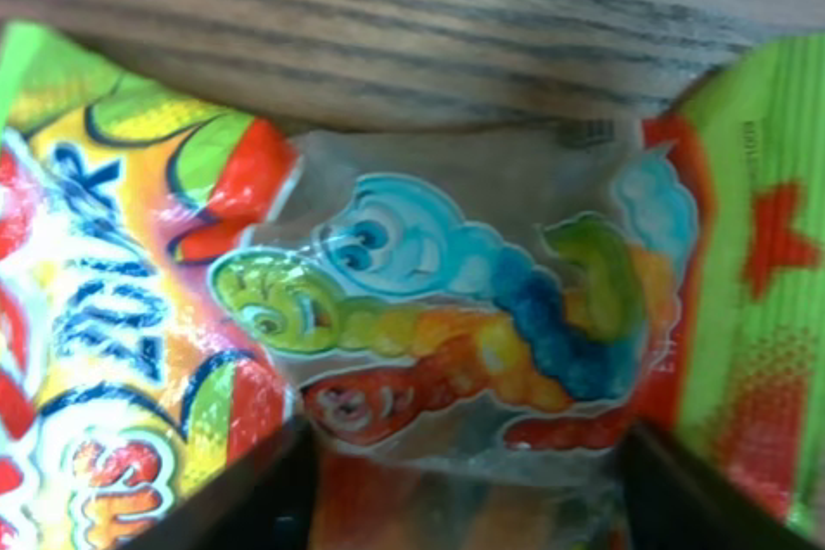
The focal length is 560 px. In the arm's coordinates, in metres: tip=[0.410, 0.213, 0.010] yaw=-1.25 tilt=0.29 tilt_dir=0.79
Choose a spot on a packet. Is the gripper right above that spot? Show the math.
Packet: pixel (104, 390)
Going straight down, the gripper lands at: (469, 447)
Gap right in the picture: about -0.064 m
Gap up in the picture: about 0.008 m
Picture right, in the arm's axes = (cos(yaw), sin(yaw)) = (cos(-1.25), sin(-1.25)) = (0.315, -0.949)
Picture up, in the arm's axes = (-sin(yaw), cos(yaw)) = (0.949, 0.315)
Move = gap right * picture right + gap up * picture up = -0.064 * (0.315, -0.949) + 0.008 * (0.949, 0.315) = (-0.013, 0.063) m
New position = tip + move = (0.410, 0.213) + (-0.013, 0.063) = (0.397, 0.276) m
Length of the move = sqrt((-0.013)^2 + 0.063^2) = 0.064 m
Lined up (within 0.02 m)? 0.064 >= 0.02, so no
